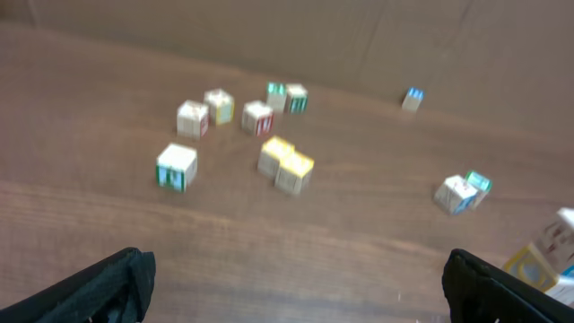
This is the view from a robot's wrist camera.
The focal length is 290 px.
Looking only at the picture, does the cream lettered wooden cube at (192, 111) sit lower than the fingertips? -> no
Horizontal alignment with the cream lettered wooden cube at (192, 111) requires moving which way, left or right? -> left
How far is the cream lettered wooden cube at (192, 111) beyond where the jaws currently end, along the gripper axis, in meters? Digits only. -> 0.278
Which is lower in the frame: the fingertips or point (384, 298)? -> point (384, 298)
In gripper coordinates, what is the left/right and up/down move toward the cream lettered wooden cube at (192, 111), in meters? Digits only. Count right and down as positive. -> -0.118, 0.030
